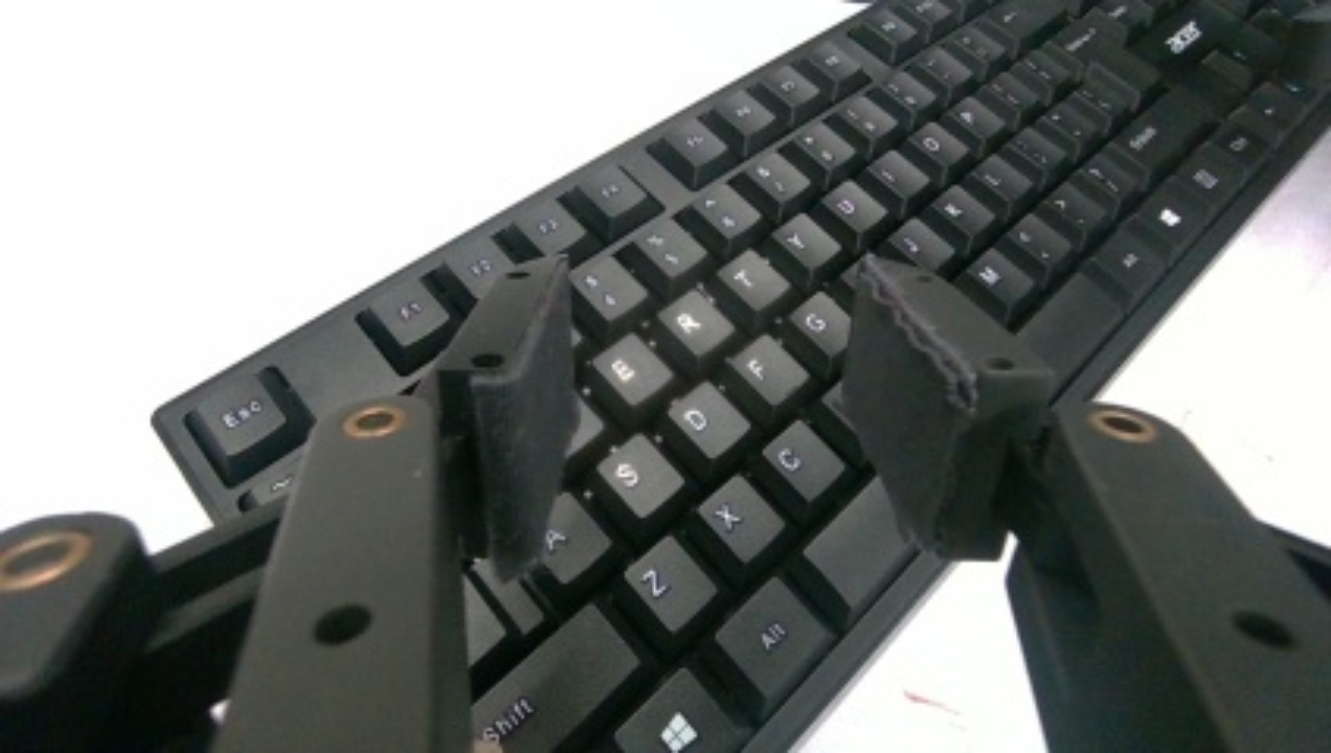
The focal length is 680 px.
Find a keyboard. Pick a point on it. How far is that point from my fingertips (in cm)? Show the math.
Where the fingertips would meet: at (696, 346), depth ~ 10.8 cm
Keyboard: at (1037, 149), depth ~ 19.3 cm
Forward = object depth - fingertip depth = 19.3 - 10.8 = 8.5 cm
Right of the fingertips ~ 10.1 cm
Down from the fingertips ~ -6.0 cm
Total distance = sqrt(forward**2 + right**2 + down**2) = sqrt(8.5**2 + 10.1**2 + (-6.0)**2) = 14.5 cm
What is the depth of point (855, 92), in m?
0.201
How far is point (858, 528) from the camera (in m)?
0.137
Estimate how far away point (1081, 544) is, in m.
0.065
